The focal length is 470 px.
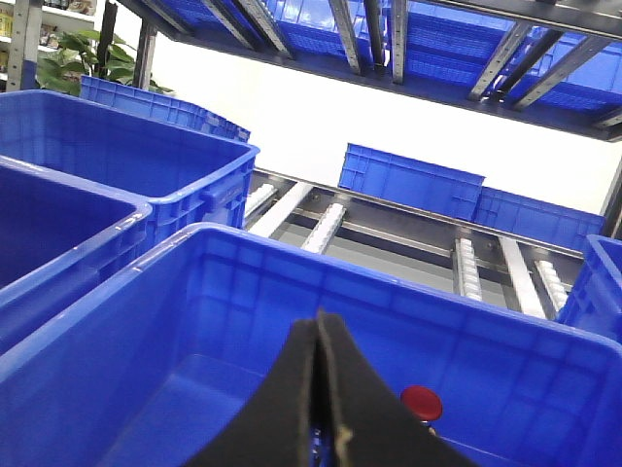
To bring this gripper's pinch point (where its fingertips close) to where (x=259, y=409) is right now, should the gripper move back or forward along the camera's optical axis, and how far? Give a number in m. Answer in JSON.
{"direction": "back", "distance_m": 0.041}

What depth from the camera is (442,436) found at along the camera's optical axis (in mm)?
475

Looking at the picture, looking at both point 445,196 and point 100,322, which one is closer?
point 100,322

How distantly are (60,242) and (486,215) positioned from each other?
3.274ft

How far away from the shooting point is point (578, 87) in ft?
3.386

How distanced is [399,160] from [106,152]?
24.72 inches

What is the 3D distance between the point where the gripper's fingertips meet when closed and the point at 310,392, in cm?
3.4

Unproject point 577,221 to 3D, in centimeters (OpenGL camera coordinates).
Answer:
(64.4, 0.6, -117.6)

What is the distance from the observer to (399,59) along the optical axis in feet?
3.750

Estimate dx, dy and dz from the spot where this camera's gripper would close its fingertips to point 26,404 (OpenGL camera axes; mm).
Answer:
(-170, -74, -166)

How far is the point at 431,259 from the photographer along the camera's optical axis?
1.128 m

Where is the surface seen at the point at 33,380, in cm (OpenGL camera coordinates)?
(-16.6, -9.3, -28.3)

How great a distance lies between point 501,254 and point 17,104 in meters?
0.974

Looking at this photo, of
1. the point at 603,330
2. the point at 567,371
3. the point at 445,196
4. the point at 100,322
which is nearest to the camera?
the point at 100,322

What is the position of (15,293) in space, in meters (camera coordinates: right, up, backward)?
(-0.195, -0.045, -0.313)

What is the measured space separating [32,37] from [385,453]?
6.052 ft

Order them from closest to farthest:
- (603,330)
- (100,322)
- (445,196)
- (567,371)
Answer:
(100,322)
(567,371)
(603,330)
(445,196)

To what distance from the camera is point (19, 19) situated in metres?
1.501

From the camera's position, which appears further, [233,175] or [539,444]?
[233,175]

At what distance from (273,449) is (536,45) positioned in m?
1.049

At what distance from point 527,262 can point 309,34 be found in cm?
76.8

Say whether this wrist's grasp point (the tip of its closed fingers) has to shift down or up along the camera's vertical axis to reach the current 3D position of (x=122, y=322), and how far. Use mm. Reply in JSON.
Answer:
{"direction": "down", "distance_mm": 44}

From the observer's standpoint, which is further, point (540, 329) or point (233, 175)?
point (233, 175)

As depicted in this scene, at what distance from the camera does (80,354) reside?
324mm

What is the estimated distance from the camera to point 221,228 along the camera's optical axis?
1.515 ft

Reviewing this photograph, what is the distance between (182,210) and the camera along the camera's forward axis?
0.538 metres

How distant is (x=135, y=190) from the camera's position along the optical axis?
822mm
